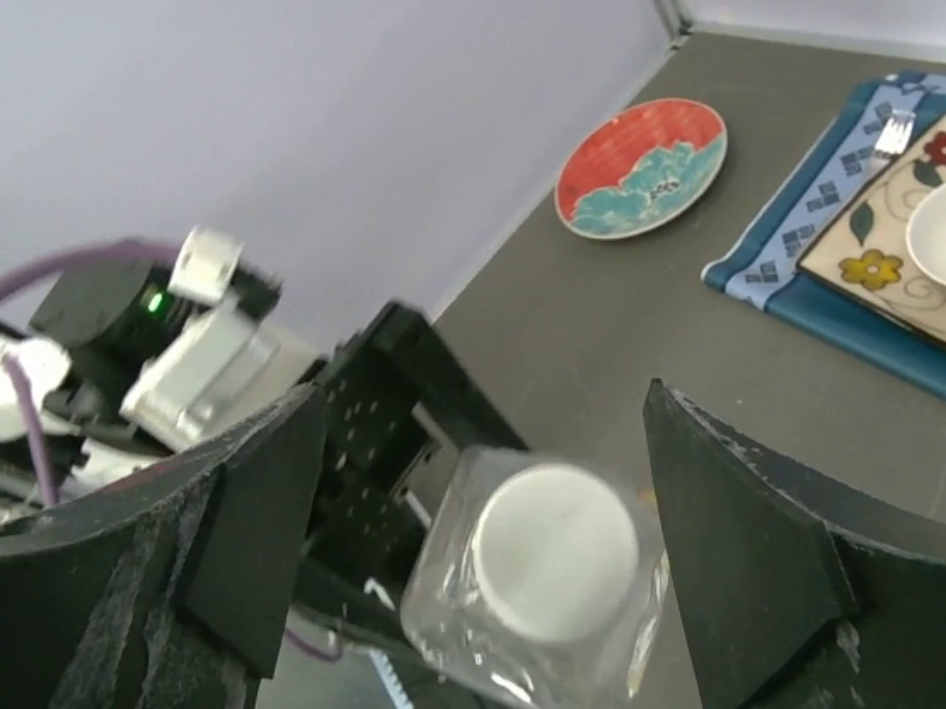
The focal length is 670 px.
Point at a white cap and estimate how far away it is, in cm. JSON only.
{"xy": [554, 537], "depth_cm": 19.6}
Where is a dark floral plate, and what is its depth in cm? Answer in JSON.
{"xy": [861, 258], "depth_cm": 59.3}
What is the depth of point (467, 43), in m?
0.83
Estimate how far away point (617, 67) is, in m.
0.97
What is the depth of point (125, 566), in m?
0.07
